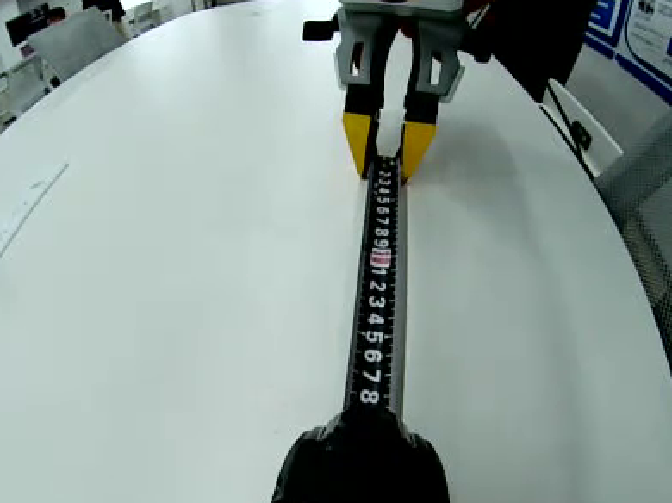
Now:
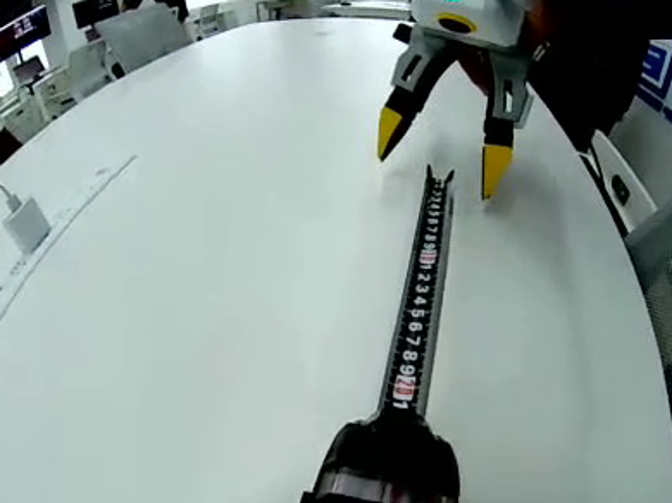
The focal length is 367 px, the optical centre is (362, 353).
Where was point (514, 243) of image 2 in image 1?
[476, 206]
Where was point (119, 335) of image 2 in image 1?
[69, 360]
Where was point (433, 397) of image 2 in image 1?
[406, 385]
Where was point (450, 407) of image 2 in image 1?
[426, 394]
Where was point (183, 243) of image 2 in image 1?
[124, 251]
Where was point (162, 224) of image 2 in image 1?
[102, 234]
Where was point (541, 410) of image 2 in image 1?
[526, 385]
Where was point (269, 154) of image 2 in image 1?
[207, 143]
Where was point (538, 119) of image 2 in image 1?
[489, 78]
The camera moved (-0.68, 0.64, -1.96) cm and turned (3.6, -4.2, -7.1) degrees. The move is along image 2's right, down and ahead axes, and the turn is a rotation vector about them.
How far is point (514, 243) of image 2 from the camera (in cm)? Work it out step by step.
Same point in image 1: (476, 206)
Lens distortion: too large to triangulate
Depth ≈ 26.7 cm
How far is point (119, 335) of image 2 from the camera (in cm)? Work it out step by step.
Same point in image 1: (69, 360)
Lens distortion: too large to triangulate
Depth ≈ 21.5 cm
